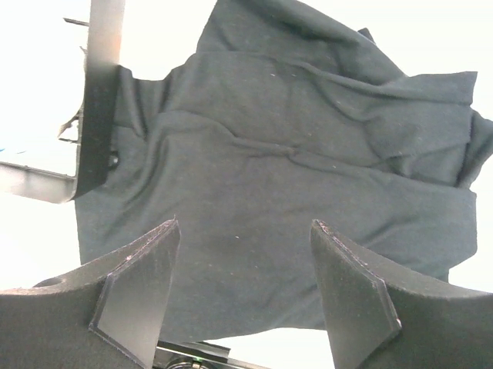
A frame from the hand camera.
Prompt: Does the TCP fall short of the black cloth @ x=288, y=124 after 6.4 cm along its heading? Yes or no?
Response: Yes

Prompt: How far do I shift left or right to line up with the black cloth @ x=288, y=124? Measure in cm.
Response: Right 3.5 cm

